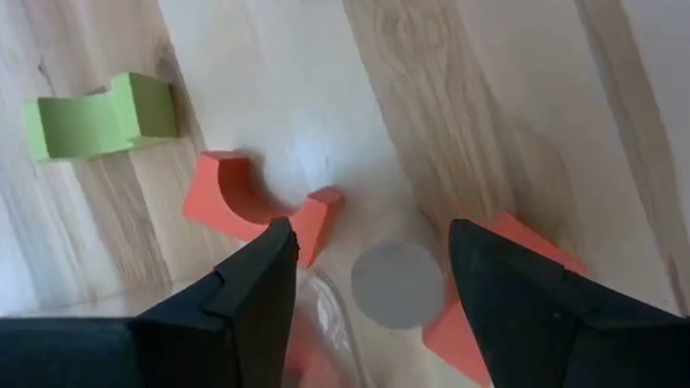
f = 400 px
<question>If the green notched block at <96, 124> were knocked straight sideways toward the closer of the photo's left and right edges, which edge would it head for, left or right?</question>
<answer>left</answer>
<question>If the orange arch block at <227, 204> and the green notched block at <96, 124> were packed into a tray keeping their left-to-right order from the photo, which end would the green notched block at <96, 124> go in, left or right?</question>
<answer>left</answer>
